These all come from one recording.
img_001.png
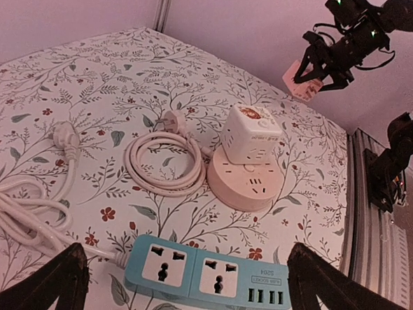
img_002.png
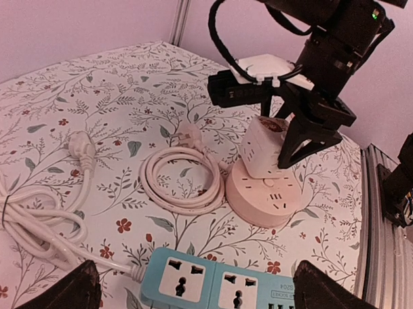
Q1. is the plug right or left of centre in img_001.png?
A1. Left

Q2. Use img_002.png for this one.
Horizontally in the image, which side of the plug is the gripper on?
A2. Right

